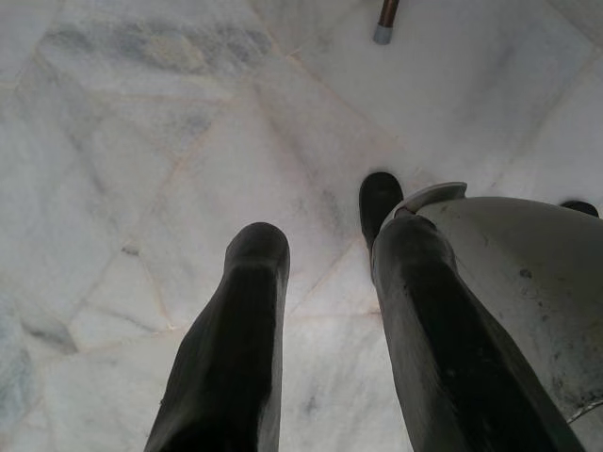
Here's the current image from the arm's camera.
(1) What's the as-the-crow-flies distance from the pale floor at pixel (x=141, y=141) to the spot at (x=224, y=204)?
Solution: 166 millimetres.
(2) How far back from the lens is the pale floor at pixel (x=141, y=141)?
Solution: 613 millimetres.
(3) Where along the depth axis is the spot at (x=332, y=399), counting from the camera?
Solution: 639 millimetres.
